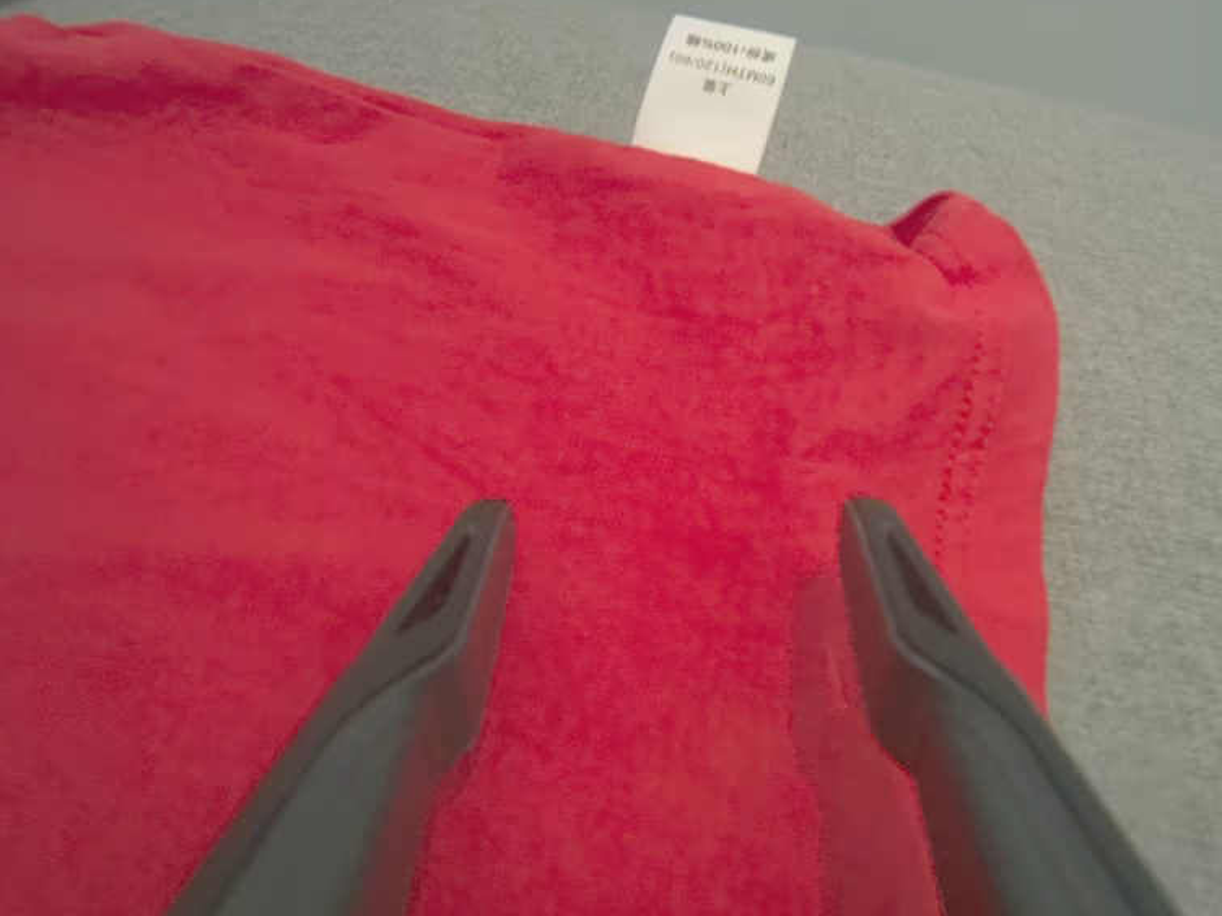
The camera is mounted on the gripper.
Since the label won't move, the red garment at (130, 311) must go to the right in the image to meet it.
The vertical direction in the picture that takes the red garment at (130, 311) to the label is up.
